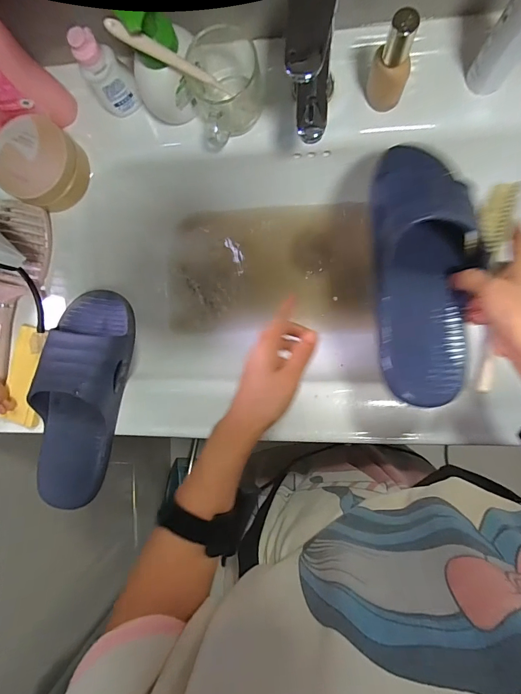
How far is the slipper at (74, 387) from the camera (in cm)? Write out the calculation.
Edges: (100, 290), (50, 506)
Physical span across the line of sight ≈ 27.8 cm
Apparent span = √((100 − 50)² + (506 − 290)²) = 222 px
Focal length ≈ 360 px
Distance from the camera = focal length × physical span / apparent span = 360 × 27.8 / 222 = 45.1 cm
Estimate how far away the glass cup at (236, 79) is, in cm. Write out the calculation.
Edges: (212, 26), (234, 137)
Physical span across the line of sight ≈ 13.4 cm
Apparent span = √((234 − 212)² + (137 − 26)²) = 113 px
Distance from the camera = focal length × physical span / apparent span = 360 × 13.4 / 113 = 42.7 cm
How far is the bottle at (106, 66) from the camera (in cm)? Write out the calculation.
Edges: (73, 26), (131, 114)
Physical span across the line of sight ≈ 12.5 cm
Apparent span = √((131 − 73)² + (114 − 26)²) = 105 px
Distance from the camera = focal length × physical span / apparent span = 360 × 12.5 / 105 = 42.9 cm
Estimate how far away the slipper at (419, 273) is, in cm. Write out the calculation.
Edges: (421, 148), (435, 408)
Physical span across the line of sight ≈ 26.1 cm
Apparent span = √((435 − 421)² + (408 − 148)²) = 260 px
Distance from the camera = focal length × physical span / apparent span = 360 × 26.1 / 260 = 36.1 cm
